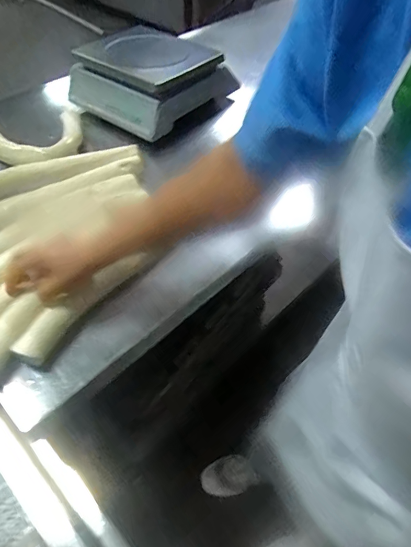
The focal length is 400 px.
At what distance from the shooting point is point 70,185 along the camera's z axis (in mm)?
746

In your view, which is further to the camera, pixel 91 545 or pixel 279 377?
pixel 279 377

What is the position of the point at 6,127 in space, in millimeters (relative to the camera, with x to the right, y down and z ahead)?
(-484, -357, 979)

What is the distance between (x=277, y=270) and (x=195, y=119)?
435 mm

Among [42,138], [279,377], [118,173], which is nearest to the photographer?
[118,173]

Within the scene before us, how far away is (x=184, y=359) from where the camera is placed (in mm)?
840

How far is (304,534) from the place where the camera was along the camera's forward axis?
1.007 m

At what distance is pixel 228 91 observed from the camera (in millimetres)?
1006

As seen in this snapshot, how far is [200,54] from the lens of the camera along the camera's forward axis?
2.981ft

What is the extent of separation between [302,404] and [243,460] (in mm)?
666

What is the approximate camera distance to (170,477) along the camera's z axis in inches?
43.61

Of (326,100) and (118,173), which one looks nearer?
(326,100)

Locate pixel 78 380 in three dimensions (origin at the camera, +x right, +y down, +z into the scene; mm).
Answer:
(-172, 146, 545)

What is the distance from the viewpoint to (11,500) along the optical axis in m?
0.462

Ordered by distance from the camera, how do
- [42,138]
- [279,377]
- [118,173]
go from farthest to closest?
[279,377] → [42,138] → [118,173]

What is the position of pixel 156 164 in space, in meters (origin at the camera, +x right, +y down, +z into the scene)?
(-0.103, -0.228, 0.840)

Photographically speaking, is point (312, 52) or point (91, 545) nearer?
point (312, 52)

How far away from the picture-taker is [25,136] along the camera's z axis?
3.421ft

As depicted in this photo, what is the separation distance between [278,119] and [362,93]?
9.4cm

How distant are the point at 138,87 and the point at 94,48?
15.5 centimetres

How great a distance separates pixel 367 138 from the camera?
25.4 centimetres

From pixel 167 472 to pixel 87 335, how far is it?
2.282 feet

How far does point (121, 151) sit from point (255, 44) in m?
1.255
